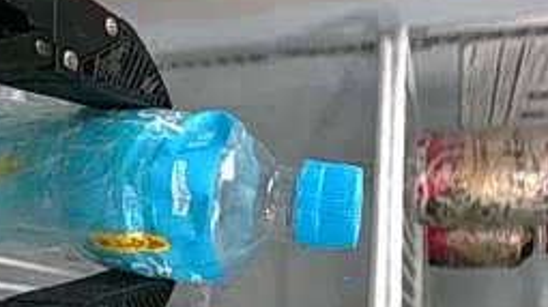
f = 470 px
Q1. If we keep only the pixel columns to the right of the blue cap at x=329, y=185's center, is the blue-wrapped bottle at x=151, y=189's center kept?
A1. No.

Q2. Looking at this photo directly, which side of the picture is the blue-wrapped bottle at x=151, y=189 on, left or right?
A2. Left.

